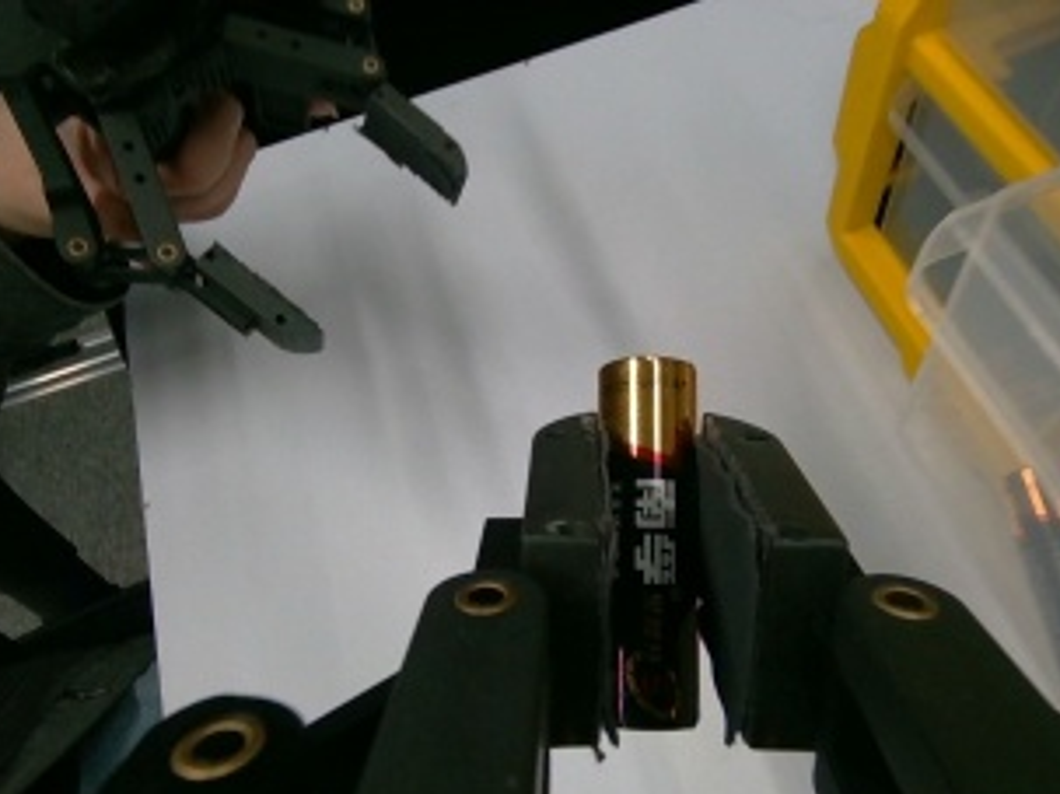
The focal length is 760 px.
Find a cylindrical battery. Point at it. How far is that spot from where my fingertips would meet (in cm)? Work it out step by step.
Where the fingertips would meet: pixel (633, 464), depth: about 11.2 cm
Cylindrical battery: pixel (648, 383), depth: about 9.7 cm
Forward = object depth - fingertip depth = 9.7 - 11.2 = -1.5 cm
Right of the fingertips: about 0.1 cm
Down from the fingertips: about -1.1 cm
Straight-line distance = sqrt(forward^2 + right^2 + down^2) = sqrt((-1.5)^2 + 0.1^2 + (-1.1)^2) = 1.9 cm
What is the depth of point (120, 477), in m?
1.07
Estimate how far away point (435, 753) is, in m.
0.05
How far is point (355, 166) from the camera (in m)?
0.43
